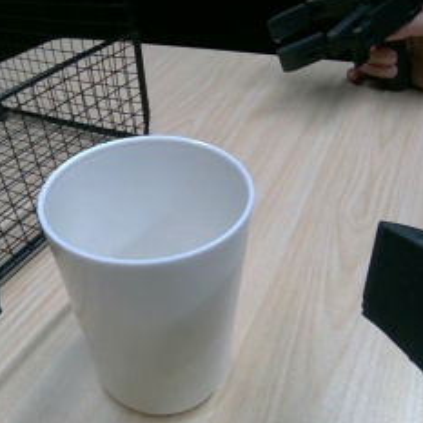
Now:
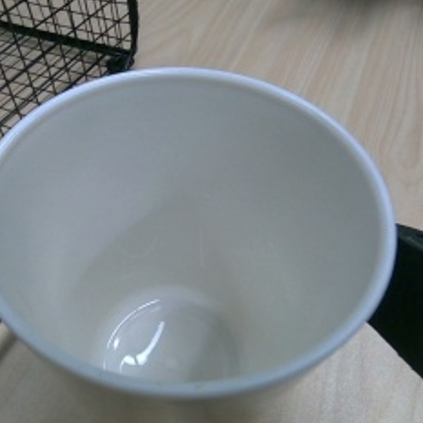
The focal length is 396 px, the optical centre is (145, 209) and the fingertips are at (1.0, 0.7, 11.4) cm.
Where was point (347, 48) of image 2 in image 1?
[317, 132]
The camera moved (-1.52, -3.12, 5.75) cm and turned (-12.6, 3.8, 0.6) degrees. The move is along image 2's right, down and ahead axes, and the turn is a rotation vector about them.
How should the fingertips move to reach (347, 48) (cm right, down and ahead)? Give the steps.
In image 1: (317, 132)
Lens distortion: small
Without the rotation = (317, 132) rotated by (12.6, -3.8, -0.6) degrees = (296, 38)
Parallax in x = 296 - 347 = -51 px
Pixels from centre = 296 - 145 = 151 px
Depth = (focal length * move right - pixels from centre * move ahead) / parallax = (396 * (-1.52) - 151 * 5.75) / (-51) = (-601.92 - 868.25) / (-51) = -1470.17 / (-51) = 28.8 cm
Right of the camera: about 14.9 cm
Down from the camera: about -11.9 cm
From the fingertips = (right, down, depth) - fingertips = (14.9, -11.9, 28.8) - (1.0, 0.7, 11.4) = (13.9, -12.6, 17.4) cm
Between the fingers? no
